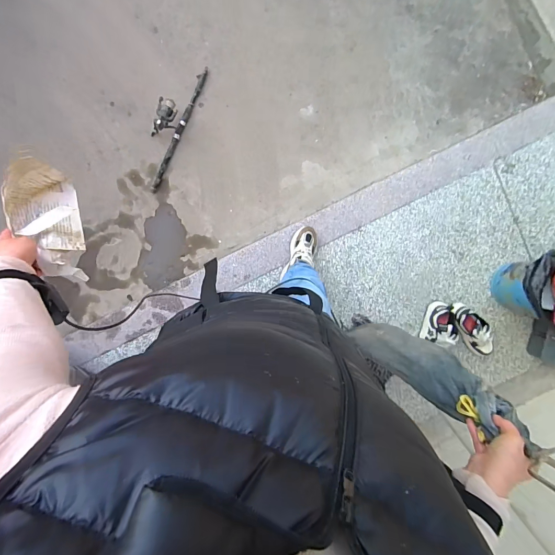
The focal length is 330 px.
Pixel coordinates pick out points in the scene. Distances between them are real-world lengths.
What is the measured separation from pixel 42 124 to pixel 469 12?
1822 mm

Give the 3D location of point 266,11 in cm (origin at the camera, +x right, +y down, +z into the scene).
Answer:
(-4.7, -107.0, 131.6)

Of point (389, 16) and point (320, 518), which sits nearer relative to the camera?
point (320, 518)

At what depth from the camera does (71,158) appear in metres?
1.370

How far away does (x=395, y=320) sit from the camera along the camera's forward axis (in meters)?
1.362

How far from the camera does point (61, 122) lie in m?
1.367

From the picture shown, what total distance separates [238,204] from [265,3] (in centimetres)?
80.2

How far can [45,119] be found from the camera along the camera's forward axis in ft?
4.479

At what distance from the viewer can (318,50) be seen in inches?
53.39

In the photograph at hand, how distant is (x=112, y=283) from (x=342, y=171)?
111.6cm

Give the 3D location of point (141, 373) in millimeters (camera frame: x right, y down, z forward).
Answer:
(-80, 57, 192)

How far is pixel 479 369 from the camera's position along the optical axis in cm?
140.4

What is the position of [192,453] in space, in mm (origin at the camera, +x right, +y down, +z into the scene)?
(-42, 86, 161)

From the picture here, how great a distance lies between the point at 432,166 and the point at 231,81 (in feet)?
2.904

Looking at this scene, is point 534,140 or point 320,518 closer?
point 320,518

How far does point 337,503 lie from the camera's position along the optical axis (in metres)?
0.171

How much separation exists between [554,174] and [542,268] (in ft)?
1.533

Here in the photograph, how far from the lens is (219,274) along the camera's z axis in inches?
50.97

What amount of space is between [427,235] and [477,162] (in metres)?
0.331

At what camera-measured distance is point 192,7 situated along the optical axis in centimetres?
130.8
